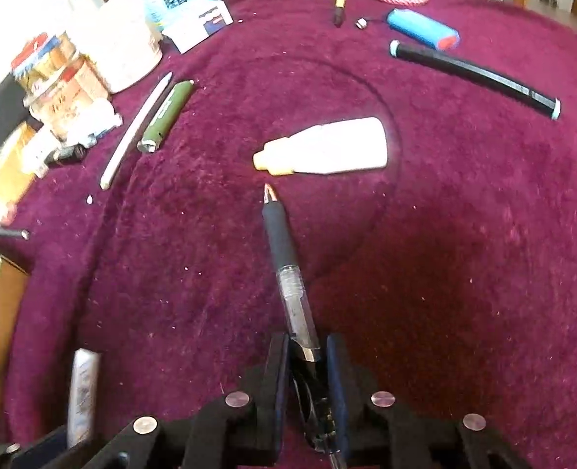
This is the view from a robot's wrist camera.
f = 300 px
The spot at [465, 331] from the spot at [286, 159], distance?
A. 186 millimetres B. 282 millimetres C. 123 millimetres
C. 123 millimetres
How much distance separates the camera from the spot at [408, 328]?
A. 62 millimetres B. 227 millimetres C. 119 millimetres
C. 119 millimetres
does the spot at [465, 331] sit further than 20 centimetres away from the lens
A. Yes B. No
B. No
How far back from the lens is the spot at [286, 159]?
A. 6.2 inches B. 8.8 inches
A. 6.2 inches
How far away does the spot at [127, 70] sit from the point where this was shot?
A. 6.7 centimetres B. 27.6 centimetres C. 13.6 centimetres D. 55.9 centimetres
B. 27.6 centimetres
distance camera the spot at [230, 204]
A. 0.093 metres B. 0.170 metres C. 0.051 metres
B. 0.170 metres
